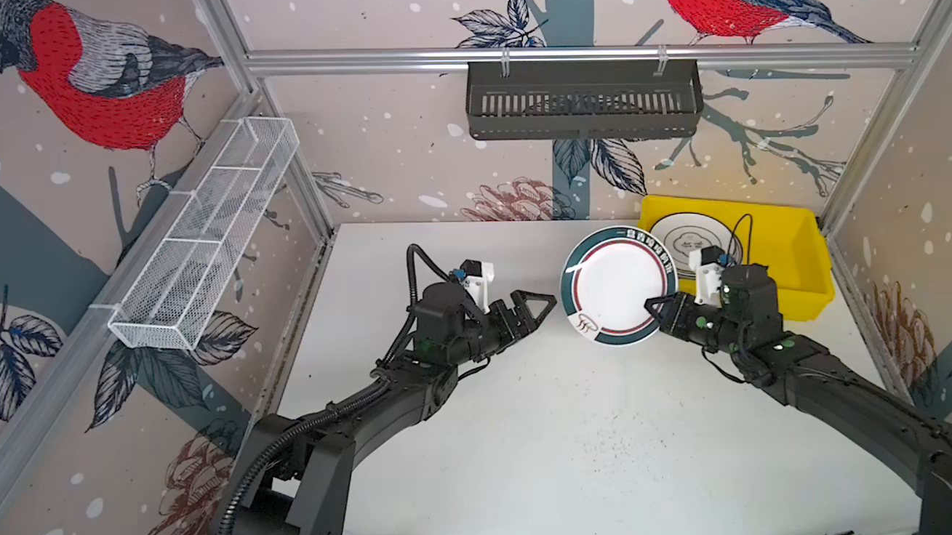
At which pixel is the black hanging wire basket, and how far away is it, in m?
(524, 102), 1.104 m
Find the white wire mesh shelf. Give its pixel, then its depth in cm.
(168, 304), 71.2 cm
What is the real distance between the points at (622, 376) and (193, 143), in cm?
83.7
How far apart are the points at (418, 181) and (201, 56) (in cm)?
45.3
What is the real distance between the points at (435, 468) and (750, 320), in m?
0.56
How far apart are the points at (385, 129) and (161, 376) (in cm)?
60.3
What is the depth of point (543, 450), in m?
0.90
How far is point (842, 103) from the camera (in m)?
1.06
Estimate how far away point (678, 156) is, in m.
1.17
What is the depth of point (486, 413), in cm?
94.0
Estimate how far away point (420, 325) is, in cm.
69.3
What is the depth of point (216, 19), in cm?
88.9
